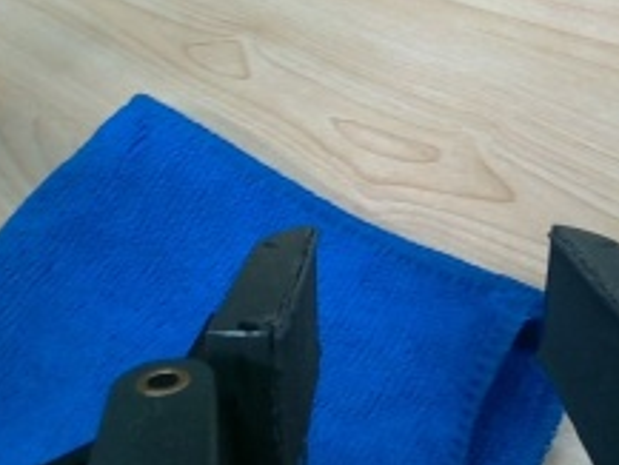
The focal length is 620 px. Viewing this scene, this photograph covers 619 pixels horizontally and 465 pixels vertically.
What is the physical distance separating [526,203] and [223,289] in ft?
0.277

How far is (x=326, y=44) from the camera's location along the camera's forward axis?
0.213 meters

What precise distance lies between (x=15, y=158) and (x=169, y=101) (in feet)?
0.176

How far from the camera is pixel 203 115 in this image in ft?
0.681

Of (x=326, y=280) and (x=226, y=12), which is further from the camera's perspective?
(x=226, y=12)

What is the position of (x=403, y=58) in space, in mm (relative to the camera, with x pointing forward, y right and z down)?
(201, 31, -57)

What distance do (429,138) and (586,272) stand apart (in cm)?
11.2

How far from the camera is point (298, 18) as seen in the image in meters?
0.223

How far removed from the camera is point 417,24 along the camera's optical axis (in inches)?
8.21

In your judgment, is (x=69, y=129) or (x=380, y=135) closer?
(x=380, y=135)

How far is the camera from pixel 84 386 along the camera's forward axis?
163 millimetres

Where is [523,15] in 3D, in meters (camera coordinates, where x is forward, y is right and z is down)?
(0.200, 0.071, -0.072)

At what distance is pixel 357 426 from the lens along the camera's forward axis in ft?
0.455

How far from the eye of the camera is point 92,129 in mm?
216

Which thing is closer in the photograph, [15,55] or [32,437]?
[32,437]

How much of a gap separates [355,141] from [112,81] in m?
0.094

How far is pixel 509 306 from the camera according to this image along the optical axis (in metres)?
0.135
